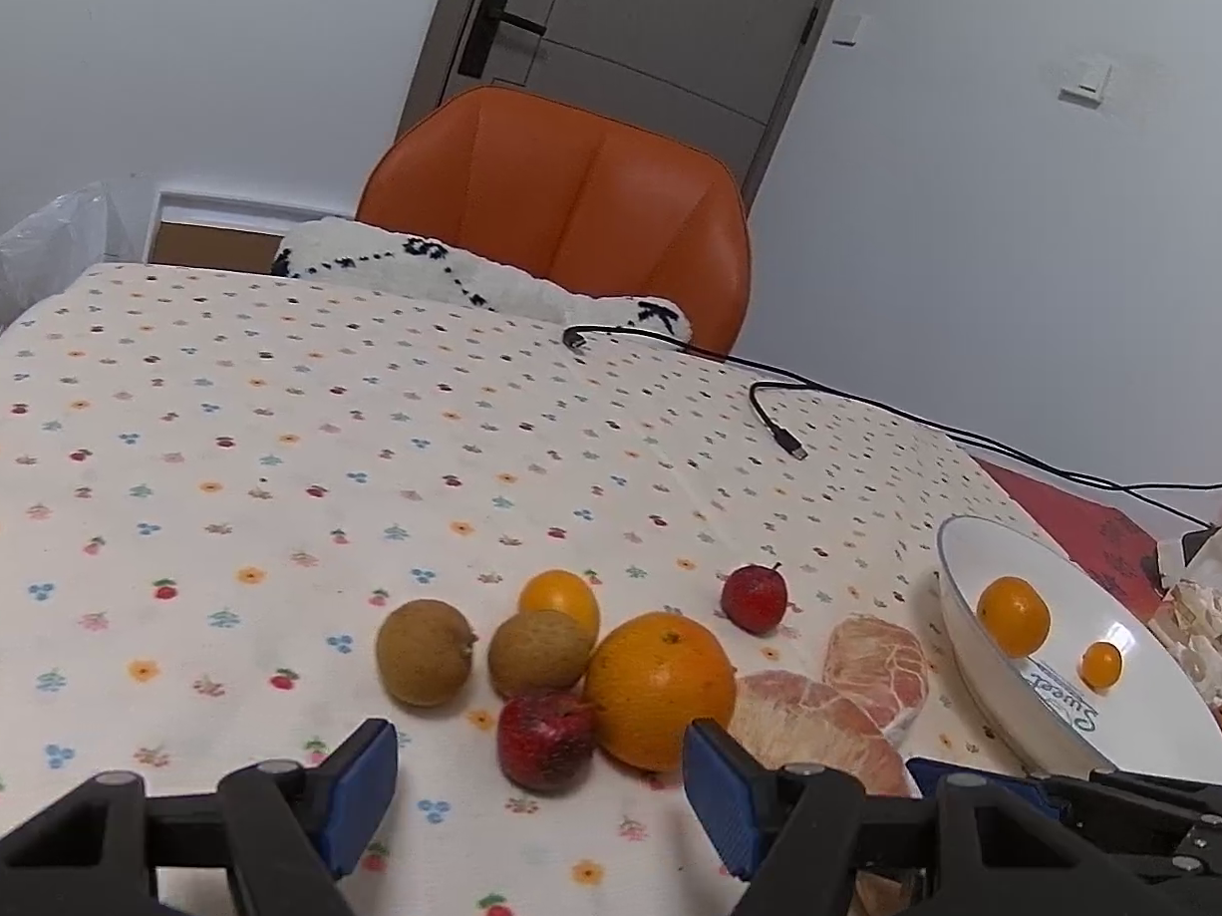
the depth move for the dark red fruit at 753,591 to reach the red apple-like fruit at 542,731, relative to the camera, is closer
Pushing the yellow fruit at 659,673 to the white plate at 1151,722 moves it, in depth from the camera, farther
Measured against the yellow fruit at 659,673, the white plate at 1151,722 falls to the right in the image.
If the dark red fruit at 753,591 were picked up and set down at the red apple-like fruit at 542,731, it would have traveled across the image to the left.
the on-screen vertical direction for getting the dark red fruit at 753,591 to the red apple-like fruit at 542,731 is down
